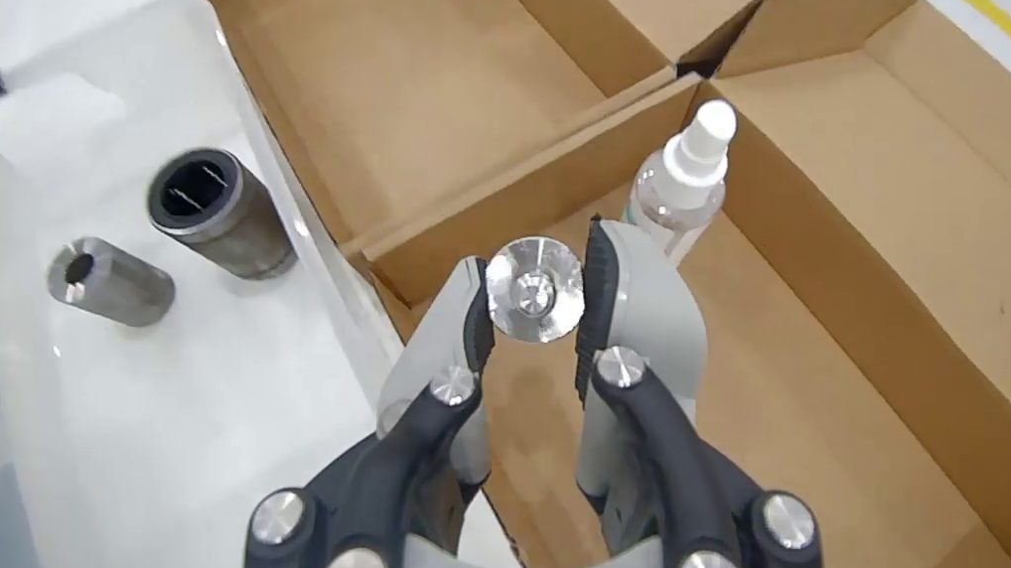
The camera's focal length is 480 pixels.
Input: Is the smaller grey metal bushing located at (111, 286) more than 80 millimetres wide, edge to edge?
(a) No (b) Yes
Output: (a)
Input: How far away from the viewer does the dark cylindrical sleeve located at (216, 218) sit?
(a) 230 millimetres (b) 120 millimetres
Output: (a)
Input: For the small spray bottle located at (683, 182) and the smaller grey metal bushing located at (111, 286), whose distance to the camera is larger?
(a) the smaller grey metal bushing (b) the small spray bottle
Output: (a)
